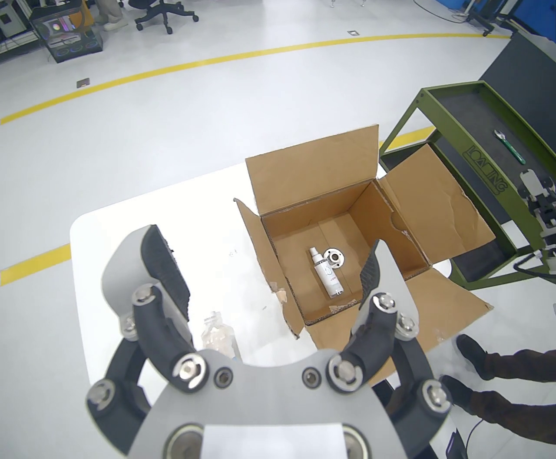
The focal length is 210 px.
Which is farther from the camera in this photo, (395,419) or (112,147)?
(112,147)

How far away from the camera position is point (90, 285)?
405 millimetres

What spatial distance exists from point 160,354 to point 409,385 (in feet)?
0.29

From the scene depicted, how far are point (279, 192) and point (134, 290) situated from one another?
355 millimetres

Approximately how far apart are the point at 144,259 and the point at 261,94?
181.4cm

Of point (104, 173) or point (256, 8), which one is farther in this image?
point (256, 8)

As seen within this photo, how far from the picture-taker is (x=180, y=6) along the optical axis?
6.378 ft

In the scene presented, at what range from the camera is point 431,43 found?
205.6cm

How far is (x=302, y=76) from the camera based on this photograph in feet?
5.45

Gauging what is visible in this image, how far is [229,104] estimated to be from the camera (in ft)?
4.93

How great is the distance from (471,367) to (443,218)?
1.32 meters

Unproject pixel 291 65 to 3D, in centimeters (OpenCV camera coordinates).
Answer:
(18.1, -142.1, 172.6)

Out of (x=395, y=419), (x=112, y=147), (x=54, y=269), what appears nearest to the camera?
(x=395, y=419)

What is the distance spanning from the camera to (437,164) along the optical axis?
0.35 meters

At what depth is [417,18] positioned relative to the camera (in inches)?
91.04

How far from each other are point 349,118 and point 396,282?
1.72 m

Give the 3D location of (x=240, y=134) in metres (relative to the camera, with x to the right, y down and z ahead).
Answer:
(-0.199, -0.648, 1.383)

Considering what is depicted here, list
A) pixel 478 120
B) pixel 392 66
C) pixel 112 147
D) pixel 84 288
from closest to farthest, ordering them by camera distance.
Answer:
1. pixel 84 288
2. pixel 478 120
3. pixel 112 147
4. pixel 392 66

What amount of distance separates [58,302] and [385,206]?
1501mm

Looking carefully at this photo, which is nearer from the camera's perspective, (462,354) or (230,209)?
(230,209)

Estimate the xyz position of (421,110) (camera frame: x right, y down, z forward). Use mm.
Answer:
(520, -417, 679)

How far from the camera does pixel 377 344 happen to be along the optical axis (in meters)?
0.07

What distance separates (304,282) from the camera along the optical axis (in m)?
0.49
